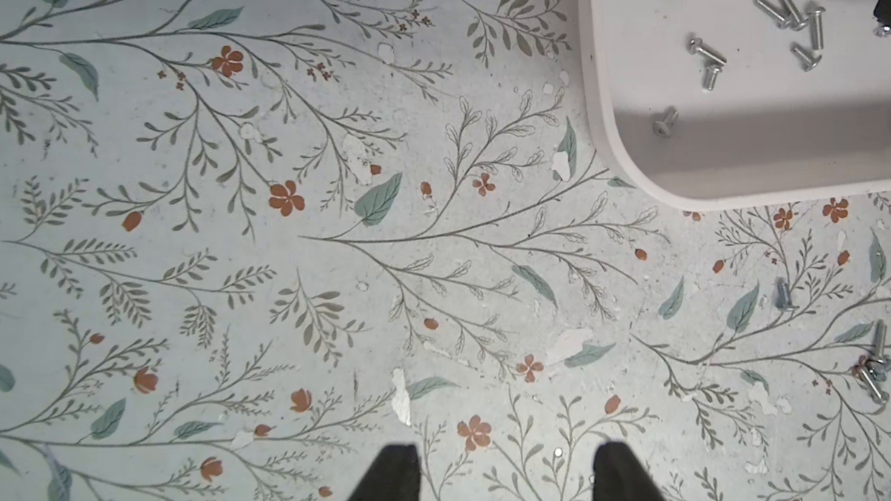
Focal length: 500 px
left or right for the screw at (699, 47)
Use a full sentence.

The screw at (699, 47) is positioned to the gripper's right.

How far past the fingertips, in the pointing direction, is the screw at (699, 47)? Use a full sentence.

The approach-axis offset between the TCP and the screw at (699, 47) is 235 millimeters.

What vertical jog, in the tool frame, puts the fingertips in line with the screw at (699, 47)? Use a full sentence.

On the wrist cam picture, the screw at (699, 47) is away from where the fingers aim, vertically, by 25 millimeters up.

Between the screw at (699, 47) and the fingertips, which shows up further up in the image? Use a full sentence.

The screw at (699, 47) is further up in the image.

